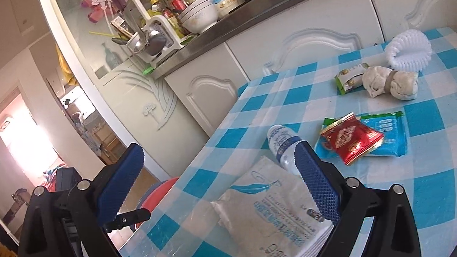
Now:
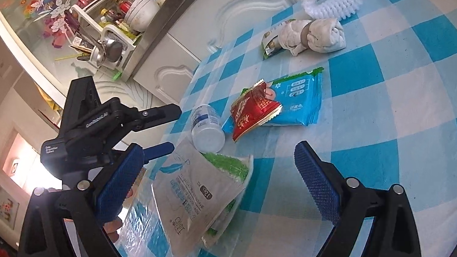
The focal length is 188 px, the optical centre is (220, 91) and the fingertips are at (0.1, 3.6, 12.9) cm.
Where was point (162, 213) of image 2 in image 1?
[245, 240]
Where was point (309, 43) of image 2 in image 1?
[392, 88]
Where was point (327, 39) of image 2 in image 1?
[410, 89]
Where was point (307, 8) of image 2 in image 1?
[391, 58]
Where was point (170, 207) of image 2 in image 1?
[258, 232]
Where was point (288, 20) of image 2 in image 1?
[363, 63]
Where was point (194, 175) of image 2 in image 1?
[292, 198]
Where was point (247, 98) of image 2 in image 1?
[352, 127]
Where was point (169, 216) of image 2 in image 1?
[259, 243]
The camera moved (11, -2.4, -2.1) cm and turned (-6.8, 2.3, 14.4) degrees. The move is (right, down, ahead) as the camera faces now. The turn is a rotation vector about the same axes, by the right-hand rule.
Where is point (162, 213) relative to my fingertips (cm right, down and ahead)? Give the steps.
Same point in image 1: (245, 240)
Lens distortion: too large to triangulate
Estimated depth ~ 16.5 cm
Right of the camera ~ -6.4 cm
Down from the camera ~ 13.3 cm
From the fingertips = (right, down, depth) - fingertips = (-6.4, 13.3, 16.5) - (0.1, 3.6, 12.9) = (-6.5, 9.7, 3.6) cm
If I closed now, would that point be between the fingertips? no
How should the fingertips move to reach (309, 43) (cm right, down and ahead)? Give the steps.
Same point in image 1: (392, 88)
Lens distortion: too large to triangulate
Estimated depth ~ 20.0 cm
Right of the camera ~ 10.5 cm
Down from the camera ~ -5.8 cm
From the fingertips = (right, down, depth) - fingertips = (10.5, -5.8, 20.0) - (0.1, 3.6, 12.9) = (10.4, -9.4, 7.1) cm
If I closed now, would that point be between the fingertips? no
